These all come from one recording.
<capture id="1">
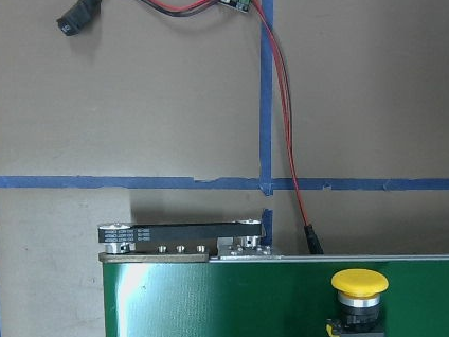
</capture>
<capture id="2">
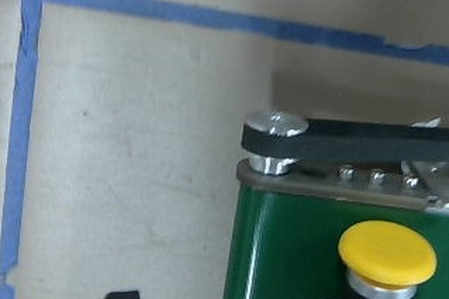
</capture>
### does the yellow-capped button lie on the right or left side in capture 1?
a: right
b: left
a

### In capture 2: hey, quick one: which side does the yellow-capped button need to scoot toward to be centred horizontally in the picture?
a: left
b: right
a

